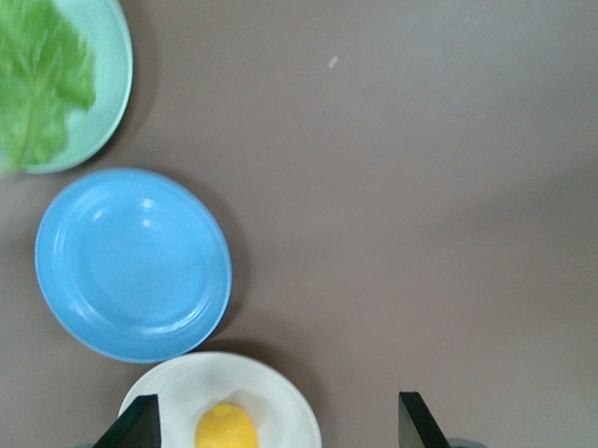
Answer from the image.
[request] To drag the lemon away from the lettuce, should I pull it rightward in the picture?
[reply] yes
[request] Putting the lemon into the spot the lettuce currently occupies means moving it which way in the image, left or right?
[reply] left
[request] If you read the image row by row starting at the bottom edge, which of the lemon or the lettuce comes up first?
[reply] the lemon
